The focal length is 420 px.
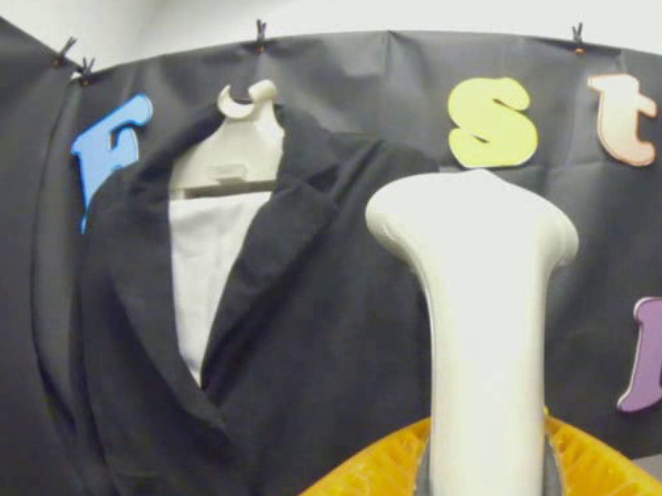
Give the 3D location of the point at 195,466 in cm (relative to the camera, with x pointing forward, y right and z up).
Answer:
(32.7, -14.8, -21.8)

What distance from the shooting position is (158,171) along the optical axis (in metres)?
0.434

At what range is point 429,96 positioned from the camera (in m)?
0.859

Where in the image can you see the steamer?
(482, 390)

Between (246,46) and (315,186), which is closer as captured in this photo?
(315,186)

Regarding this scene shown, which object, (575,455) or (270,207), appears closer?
(575,455)

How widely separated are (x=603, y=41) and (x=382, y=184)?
0.929 meters

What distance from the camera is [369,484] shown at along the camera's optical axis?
0.316ft

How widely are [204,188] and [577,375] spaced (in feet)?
2.463

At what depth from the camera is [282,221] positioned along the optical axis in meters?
0.373

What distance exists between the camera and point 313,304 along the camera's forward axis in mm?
355

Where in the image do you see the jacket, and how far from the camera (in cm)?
(219, 350), 35.6 cm

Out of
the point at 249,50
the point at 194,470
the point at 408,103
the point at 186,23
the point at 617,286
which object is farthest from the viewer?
the point at 186,23

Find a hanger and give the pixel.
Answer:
(238, 146)

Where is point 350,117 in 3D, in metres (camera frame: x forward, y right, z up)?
(0.877, 0.027, 0.316)

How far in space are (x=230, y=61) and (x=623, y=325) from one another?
1192mm

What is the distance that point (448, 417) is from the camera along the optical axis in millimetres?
108

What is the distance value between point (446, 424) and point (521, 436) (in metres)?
0.021

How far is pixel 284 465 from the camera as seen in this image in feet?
1.022

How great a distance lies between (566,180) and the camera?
2.510ft
